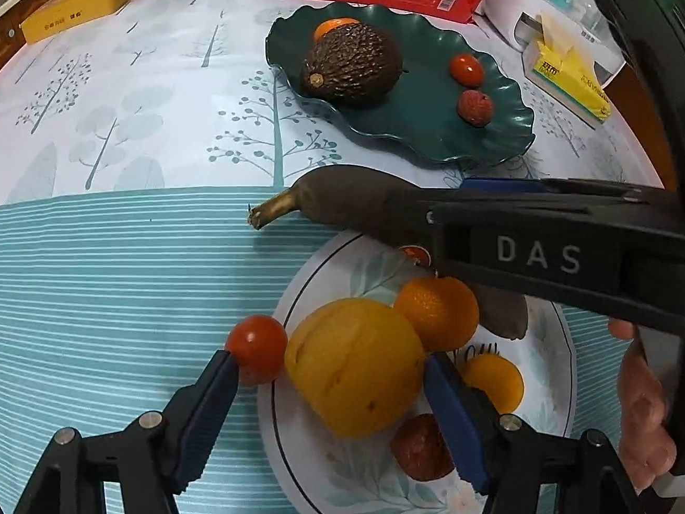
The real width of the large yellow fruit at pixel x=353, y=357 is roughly 4.6 cm.
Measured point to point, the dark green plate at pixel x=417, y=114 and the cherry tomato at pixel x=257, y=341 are 20.1 cm apart.
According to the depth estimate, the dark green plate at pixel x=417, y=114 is 21.8 cm from the camera.
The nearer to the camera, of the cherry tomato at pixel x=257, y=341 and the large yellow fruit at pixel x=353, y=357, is the large yellow fruit.
